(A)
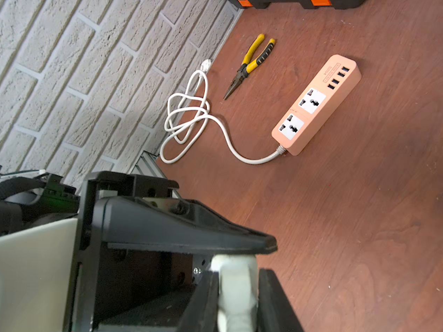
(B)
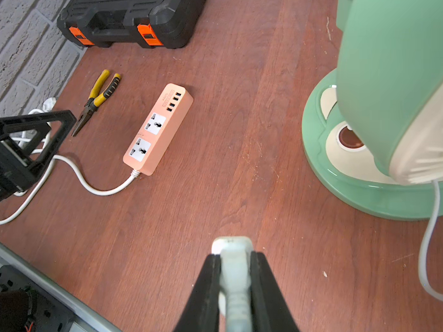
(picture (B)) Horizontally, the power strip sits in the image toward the left.
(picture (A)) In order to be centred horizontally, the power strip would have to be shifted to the left.
